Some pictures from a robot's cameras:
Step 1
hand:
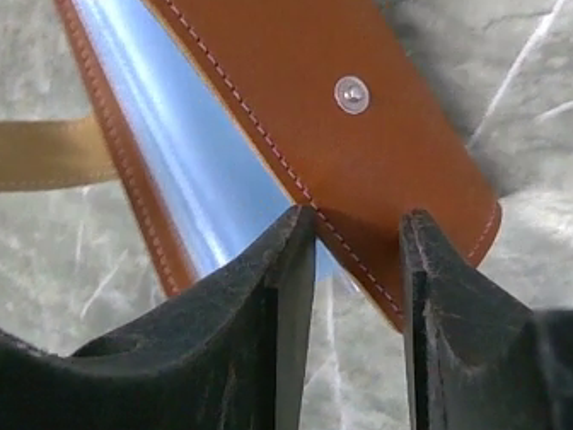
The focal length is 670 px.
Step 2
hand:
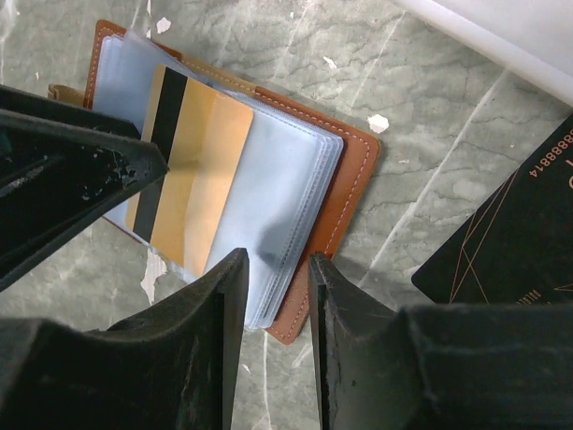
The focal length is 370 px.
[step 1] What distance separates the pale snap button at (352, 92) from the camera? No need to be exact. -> around 15 cm
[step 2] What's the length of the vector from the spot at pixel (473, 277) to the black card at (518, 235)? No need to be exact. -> around 2 cm
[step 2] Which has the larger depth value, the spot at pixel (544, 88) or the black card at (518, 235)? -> the black card at (518, 235)
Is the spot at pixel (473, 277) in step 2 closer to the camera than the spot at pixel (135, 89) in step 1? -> yes
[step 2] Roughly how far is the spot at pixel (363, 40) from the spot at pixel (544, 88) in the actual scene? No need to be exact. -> around 6 cm
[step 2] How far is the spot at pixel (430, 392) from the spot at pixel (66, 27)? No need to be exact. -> around 25 cm
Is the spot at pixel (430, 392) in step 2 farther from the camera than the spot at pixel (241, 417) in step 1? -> no
